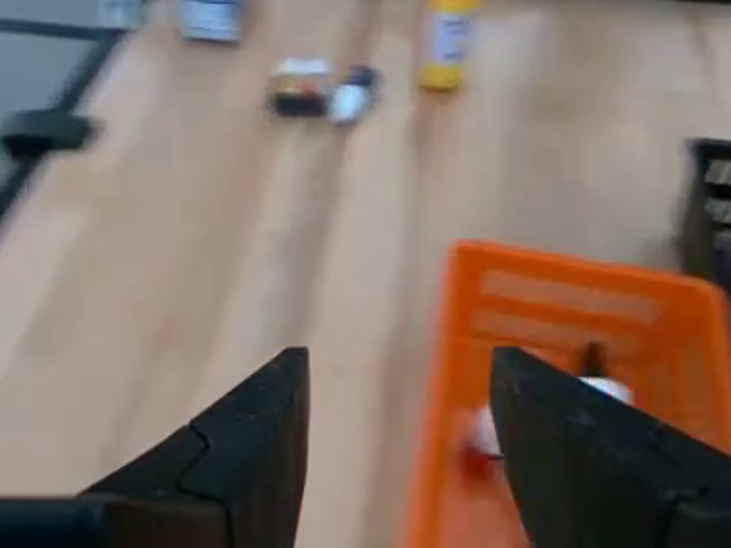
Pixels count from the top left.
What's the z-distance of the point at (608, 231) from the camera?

approx. 35.3 cm

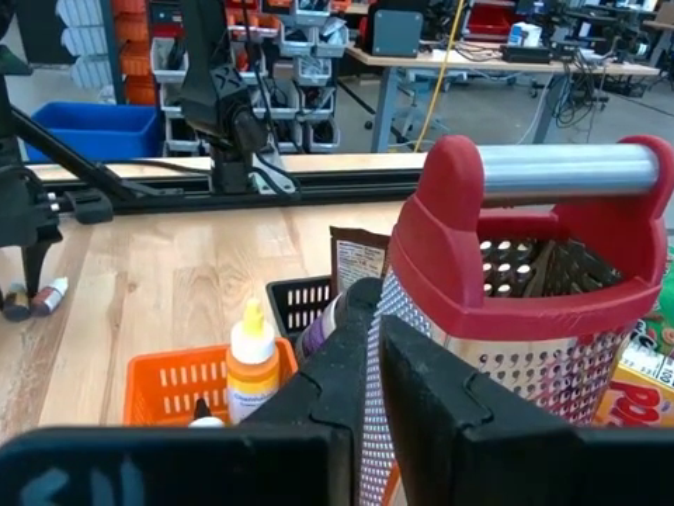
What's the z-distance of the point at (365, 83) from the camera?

approx. 364.2 cm

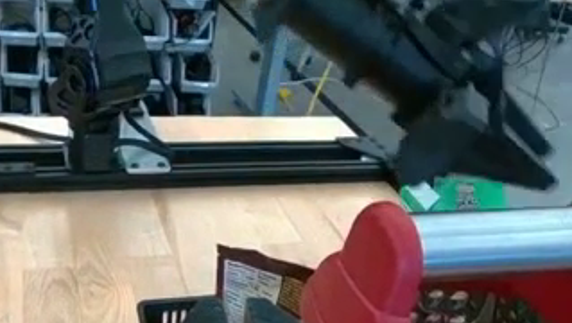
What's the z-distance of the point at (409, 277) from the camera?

approx. 19.8 cm

